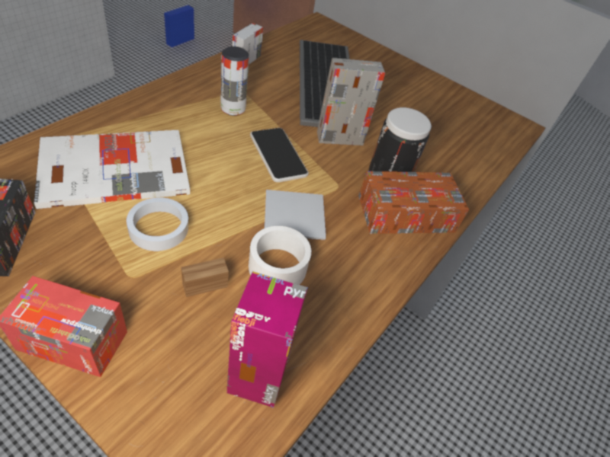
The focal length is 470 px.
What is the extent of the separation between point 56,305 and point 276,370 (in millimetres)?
285

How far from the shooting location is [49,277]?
0.692 meters

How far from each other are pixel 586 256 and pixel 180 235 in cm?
211.7

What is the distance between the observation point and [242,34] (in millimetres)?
1096

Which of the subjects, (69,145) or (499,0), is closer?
(69,145)

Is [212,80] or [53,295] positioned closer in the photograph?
[53,295]

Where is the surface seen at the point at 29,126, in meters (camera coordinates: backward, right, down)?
(-2.239, -1.305, -0.486)

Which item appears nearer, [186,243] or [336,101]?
[186,243]

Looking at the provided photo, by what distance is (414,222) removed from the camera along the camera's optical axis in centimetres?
83.7

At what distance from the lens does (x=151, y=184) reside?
824 mm

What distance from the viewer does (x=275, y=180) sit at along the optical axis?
88.9 centimetres

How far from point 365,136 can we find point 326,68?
0.279m

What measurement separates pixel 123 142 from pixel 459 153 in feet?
2.292

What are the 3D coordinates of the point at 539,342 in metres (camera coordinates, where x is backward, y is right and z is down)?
(-1.860, 0.922, 0.448)

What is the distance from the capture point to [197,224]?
0.798 meters

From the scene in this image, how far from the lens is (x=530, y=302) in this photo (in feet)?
6.522

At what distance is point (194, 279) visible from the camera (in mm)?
678
